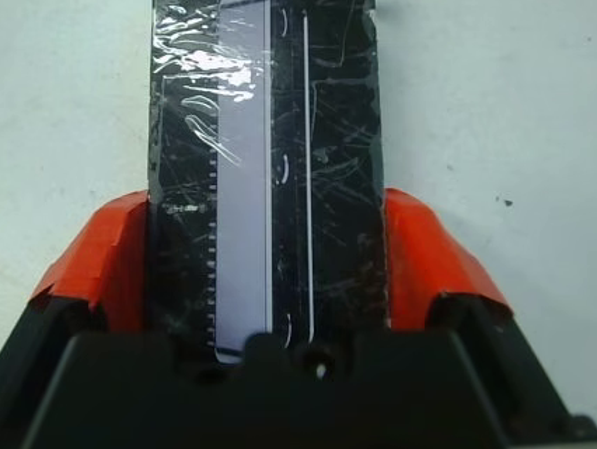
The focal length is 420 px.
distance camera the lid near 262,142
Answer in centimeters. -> Depth: 10.4 cm.
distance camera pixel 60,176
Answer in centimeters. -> Depth: 11.9 cm.
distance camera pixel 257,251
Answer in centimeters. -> Depth: 9.9 cm.
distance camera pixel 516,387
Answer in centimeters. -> Depth: 6.6 cm.
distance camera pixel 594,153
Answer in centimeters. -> Depth: 12.4 cm.
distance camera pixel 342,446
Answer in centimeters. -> Depth: 4.6 cm.
